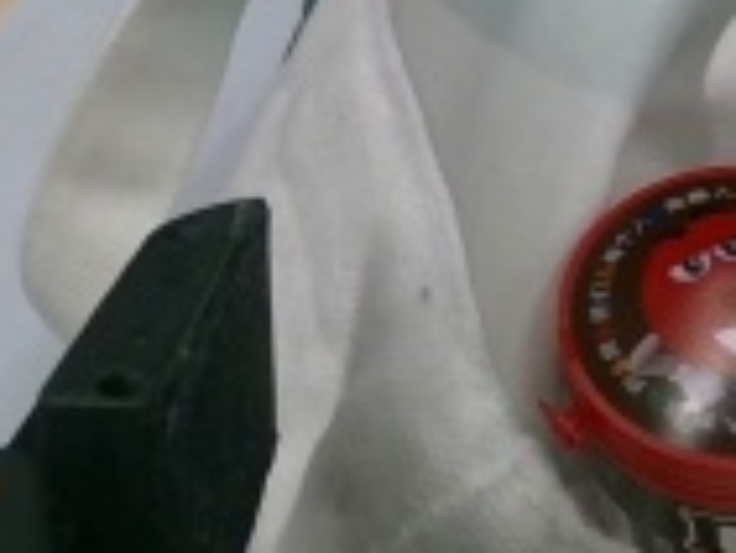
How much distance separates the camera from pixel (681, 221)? 209 mm.
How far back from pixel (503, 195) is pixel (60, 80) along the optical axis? 164 mm.
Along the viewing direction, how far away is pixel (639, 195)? 217 mm.
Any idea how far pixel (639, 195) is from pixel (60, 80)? 250 mm.
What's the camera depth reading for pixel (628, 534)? 228 mm.
